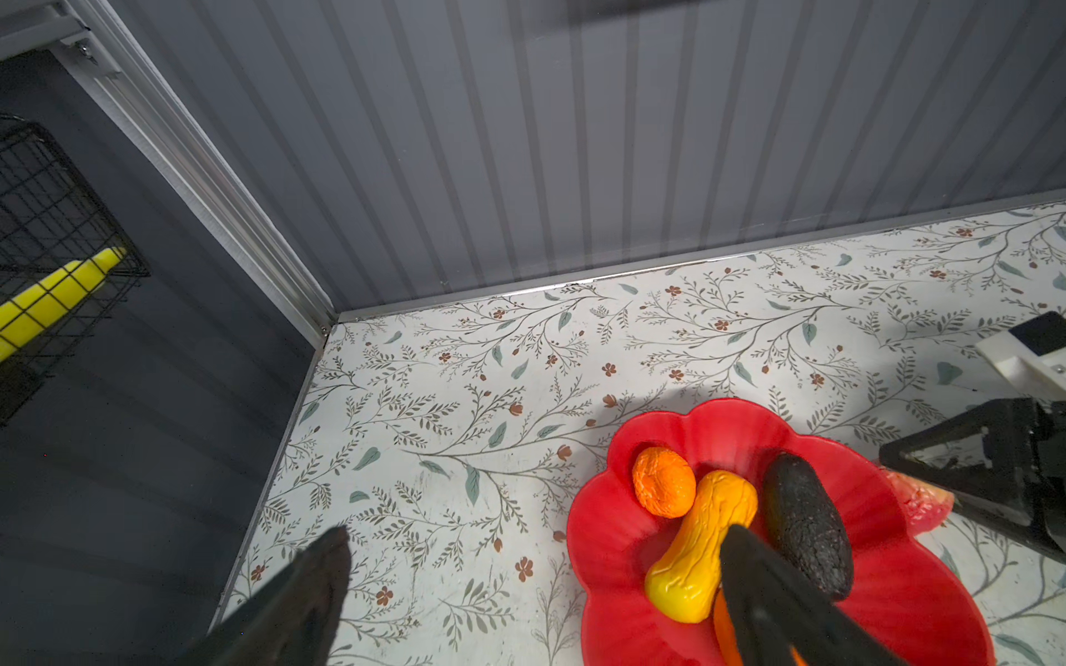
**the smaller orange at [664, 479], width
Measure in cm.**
4.8

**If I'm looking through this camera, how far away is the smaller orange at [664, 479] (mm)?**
303

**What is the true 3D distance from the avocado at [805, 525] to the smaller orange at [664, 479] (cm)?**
9.9

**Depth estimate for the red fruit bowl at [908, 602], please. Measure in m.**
0.248

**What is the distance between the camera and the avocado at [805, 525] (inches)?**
10.7

